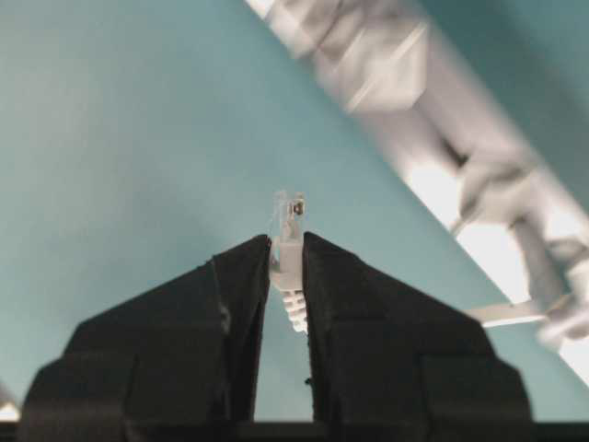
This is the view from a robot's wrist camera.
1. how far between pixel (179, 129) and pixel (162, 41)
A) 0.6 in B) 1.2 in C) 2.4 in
B
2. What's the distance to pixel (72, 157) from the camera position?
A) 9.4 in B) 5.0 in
A
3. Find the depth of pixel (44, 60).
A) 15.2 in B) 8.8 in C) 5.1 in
B
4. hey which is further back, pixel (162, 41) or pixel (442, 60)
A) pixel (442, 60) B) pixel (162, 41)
B
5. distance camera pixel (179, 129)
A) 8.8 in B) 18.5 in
A
